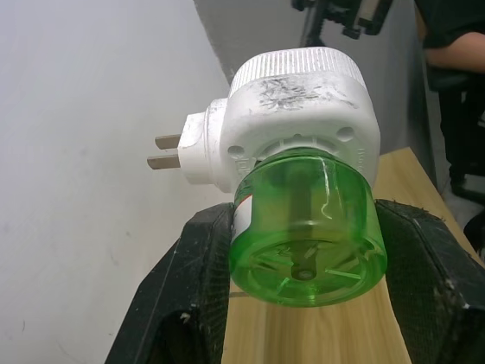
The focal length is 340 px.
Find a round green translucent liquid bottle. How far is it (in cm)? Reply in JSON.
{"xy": [308, 247], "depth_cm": 8.0}
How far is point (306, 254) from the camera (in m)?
0.082
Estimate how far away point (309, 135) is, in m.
0.096
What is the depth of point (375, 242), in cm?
7.9
